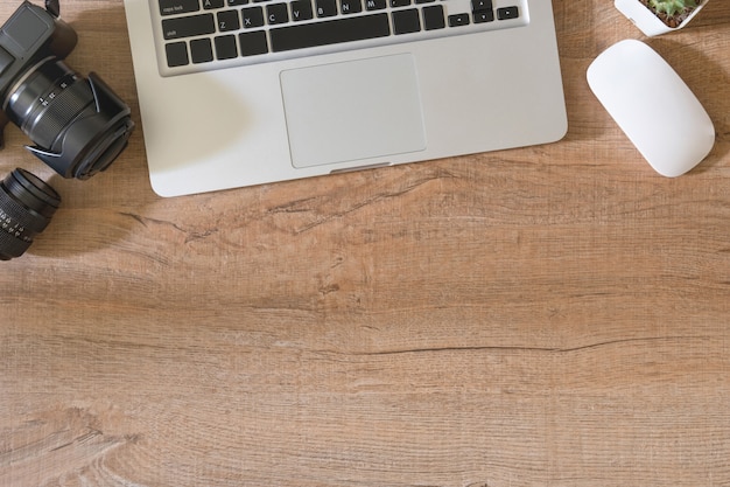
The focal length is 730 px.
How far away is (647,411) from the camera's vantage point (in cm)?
75

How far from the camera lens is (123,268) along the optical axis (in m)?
0.74

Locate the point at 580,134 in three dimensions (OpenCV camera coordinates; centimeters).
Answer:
(22, -11, 75)

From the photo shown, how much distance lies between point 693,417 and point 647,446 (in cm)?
6

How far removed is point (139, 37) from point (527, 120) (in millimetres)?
387

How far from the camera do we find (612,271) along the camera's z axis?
750 mm

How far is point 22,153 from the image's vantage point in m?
0.73

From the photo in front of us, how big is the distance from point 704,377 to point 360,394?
354 millimetres

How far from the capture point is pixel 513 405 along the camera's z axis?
747 mm

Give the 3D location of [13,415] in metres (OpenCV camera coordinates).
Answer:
(-0.35, 0.17, 0.74)

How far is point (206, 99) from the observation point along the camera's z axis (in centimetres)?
71

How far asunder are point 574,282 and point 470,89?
0.22m

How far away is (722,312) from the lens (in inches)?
29.6

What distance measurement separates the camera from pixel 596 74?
0.73 metres

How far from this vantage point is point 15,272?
738 mm

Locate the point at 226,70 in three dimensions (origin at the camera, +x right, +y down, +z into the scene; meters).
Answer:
(-0.13, -0.17, 0.71)

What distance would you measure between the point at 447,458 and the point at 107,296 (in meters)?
0.38

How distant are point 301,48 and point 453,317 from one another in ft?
1.01
